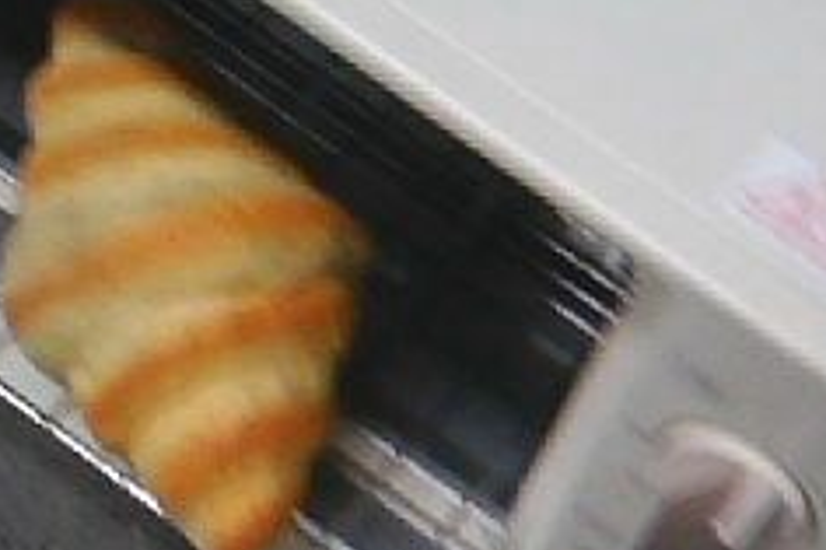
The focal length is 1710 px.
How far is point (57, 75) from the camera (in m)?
0.404
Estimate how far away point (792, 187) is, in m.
0.318
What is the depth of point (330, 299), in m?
0.387
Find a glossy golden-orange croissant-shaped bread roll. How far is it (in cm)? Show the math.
Location: (180, 275)
Opposite edges: (28, 121), (326, 437)
Size in the image = √((326 - 28)² + (437 - 121)²) = 434 px
Physical size ≈ 10.3 cm
Depth = focal length · physical size / size in the image = 1710 · 10.3 / 434 = 40.6 cm
